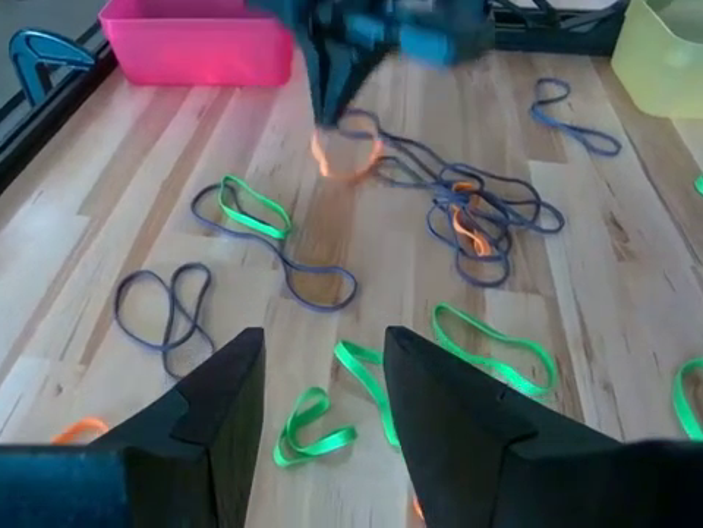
Q1. What planar nudge makes the fingers point straight at the pink basket at 185,41?
A1. 10.6 cm left, 10.3 cm up.

Q2. How much approach distance remains between the fingertips and the pink basket at 185,41?
A2. 38.4 cm.

